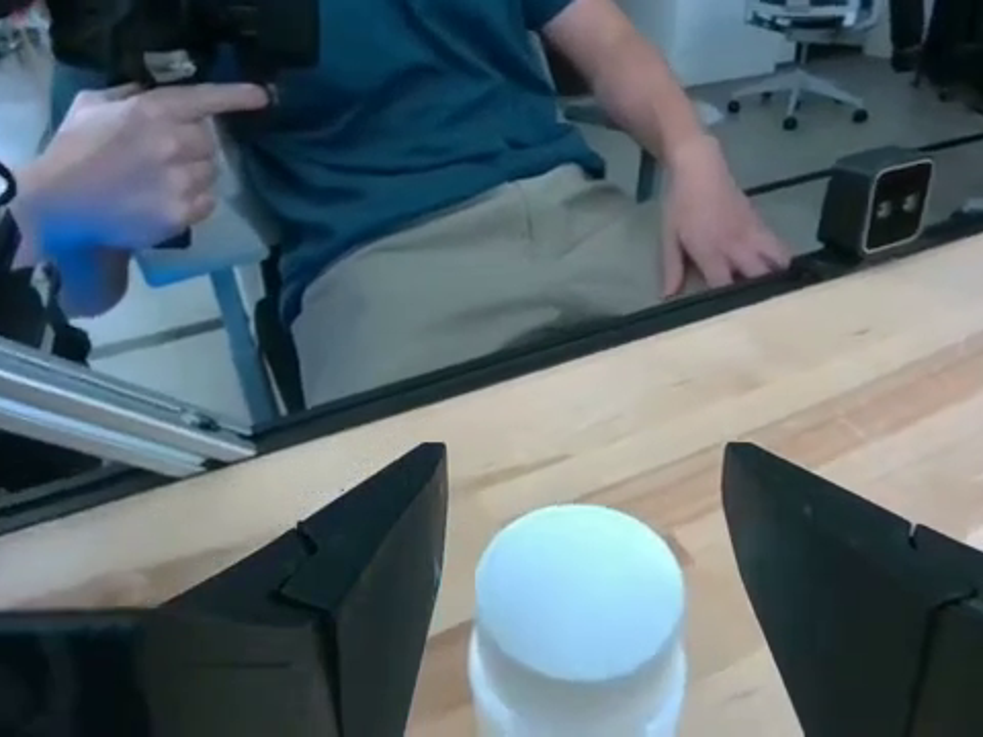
A grasp on the white cap @ x=578, y=572 requires a jaw opening of about 3 centimetres.
The bottle @ x=574, y=645 has a depth from the camera of 10 centimetres.
The camera is separated from the white cap @ x=578, y=572 by 11 centimetres.
